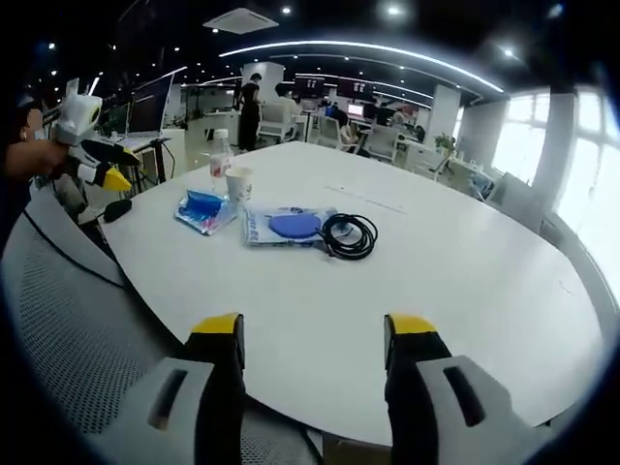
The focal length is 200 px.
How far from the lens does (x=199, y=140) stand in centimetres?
419.6

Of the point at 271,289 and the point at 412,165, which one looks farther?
the point at 412,165

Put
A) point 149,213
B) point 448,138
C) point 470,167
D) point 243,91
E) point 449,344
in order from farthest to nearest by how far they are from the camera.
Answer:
point 243,91, point 448,138, point 470,167, point 149,213, point 449,344

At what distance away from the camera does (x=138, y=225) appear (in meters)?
0.344

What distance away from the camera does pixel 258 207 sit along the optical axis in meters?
0.474

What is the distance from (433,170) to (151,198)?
3202mm

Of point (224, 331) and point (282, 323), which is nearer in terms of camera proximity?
point (224, 331)

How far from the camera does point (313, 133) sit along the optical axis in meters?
3.506

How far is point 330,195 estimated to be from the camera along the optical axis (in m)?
0.588

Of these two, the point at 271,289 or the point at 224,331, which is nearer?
the point at 224,331

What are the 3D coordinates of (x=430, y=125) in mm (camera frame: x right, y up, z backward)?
(3056, 2695, -4198)

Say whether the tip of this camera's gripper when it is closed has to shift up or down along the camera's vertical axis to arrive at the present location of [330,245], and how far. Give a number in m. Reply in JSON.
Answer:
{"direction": "up", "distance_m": 0.026}

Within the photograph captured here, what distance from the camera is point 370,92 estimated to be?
8.465ft

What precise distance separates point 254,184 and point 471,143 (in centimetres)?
548.5

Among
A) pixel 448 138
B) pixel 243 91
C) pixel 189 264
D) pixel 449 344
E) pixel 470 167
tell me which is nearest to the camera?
pixel 449 344

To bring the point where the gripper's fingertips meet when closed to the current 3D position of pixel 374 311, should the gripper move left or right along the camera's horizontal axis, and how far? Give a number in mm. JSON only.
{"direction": "right", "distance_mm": 78}

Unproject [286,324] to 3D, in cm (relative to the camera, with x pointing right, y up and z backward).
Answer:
(-3.4, -12.1, -24.0)

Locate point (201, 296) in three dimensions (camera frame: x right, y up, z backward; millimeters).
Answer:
(-158, -96, -248)

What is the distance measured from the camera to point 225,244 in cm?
34.8

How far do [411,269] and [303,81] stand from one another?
3.829 meters

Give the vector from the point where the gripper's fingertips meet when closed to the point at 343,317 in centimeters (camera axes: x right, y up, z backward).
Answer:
(3.0, -6.5, -13.1)

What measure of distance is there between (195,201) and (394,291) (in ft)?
1.423

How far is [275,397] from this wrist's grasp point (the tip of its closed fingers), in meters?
0.134

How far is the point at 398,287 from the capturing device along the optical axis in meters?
0.316

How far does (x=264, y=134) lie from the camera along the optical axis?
286.2cm

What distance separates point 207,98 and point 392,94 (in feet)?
17.183

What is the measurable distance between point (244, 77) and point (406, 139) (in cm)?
494.8
